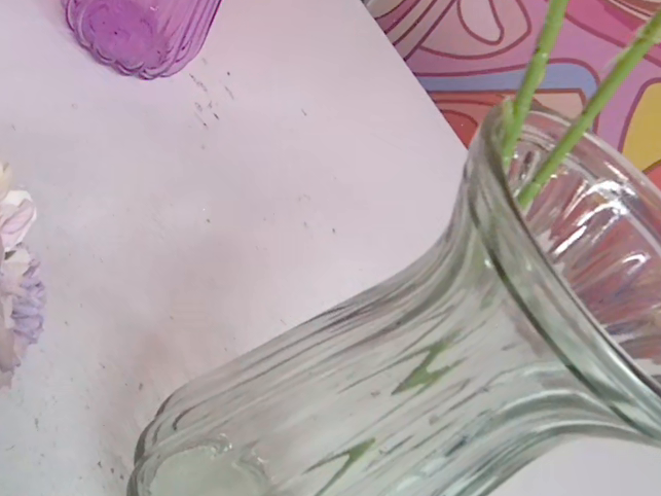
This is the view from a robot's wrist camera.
**What depth does the camera see pixel (x=645, y=165) at in cm?**
Approx. 67.7cm

**What depth does the camera see pixel (x=126, y=1) at in cm?**
Approx. 41.3cm

**What depth does the camera see pixel (x=332, y=8) at in cm?**
Approx. 70.7cm

**What depth does the camera see pixel (x=516, y=256) at in cm?**
Approx. 17.0cm

**What depth does the camera see pixel (x=508, y=26) at in cm?**
Approx. 73.9cm

**What depth does the camera see pixel (x=430, y=411) at in cm?**
Approx. 21.3cm

**How far back from the lens is pixel (x=408, y=459) in cm?**
Approx. 22.4cm

